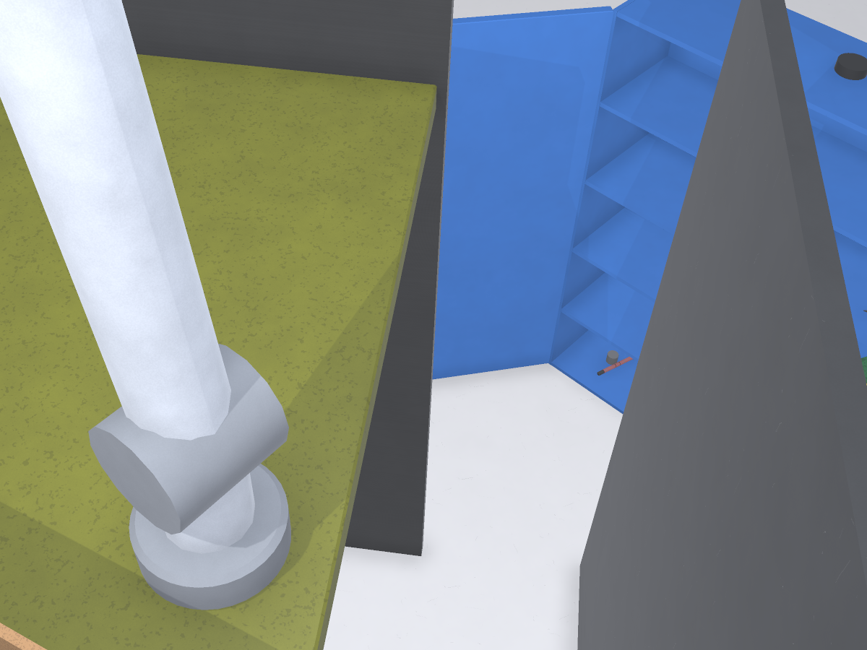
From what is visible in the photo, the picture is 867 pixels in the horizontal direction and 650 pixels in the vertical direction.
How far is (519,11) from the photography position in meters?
2.762

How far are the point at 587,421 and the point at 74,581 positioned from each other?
1307mm

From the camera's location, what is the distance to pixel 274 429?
548 mm

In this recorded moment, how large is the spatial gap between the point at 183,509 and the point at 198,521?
0.053 metres

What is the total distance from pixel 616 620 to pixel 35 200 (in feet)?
2.572

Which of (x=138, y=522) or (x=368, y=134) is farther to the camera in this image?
(x=368, y=134)

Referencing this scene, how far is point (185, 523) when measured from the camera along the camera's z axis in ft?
1.722

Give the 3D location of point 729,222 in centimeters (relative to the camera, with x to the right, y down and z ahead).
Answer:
(24.4, -8.4, 83.9)

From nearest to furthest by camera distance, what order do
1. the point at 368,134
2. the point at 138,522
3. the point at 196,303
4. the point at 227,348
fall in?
the point at 196,303 < the point at 227,348 < the point at 138,522 < the point at 368,134

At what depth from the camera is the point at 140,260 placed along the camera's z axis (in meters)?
0.437

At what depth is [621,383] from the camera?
187.6 centimetres

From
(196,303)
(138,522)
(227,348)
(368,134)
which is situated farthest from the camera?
(368,134)

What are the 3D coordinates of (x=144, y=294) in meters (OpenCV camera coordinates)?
(-0.127, -0.014, 0.448)

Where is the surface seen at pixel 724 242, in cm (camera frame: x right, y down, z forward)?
(24.3, -6.9, 85.0)

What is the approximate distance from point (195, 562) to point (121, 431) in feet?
0.375

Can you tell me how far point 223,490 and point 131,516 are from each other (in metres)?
0.101

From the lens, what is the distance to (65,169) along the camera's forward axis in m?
0.400

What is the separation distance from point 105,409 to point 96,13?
38.5cm

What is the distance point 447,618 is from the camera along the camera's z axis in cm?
155.7

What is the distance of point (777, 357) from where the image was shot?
0.655 meters

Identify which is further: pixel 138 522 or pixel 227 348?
pixel 138 522

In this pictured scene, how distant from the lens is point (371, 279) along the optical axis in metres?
0.795
